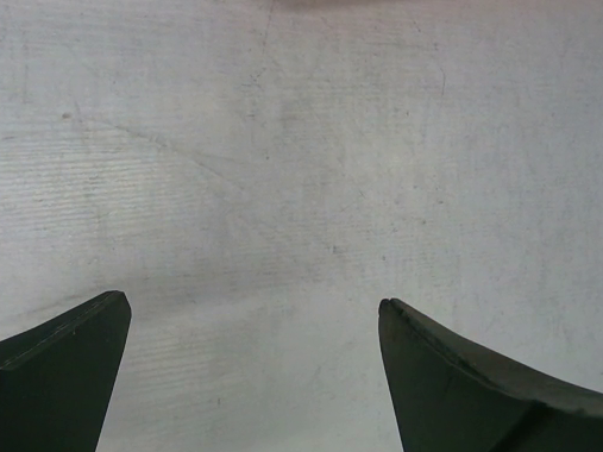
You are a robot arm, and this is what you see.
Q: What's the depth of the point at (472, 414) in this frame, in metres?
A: Close to 0.084 metres.
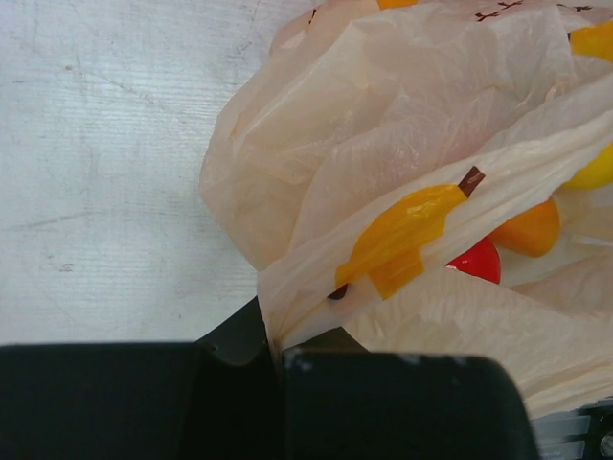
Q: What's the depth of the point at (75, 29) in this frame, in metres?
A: Close to 0.233 metres.
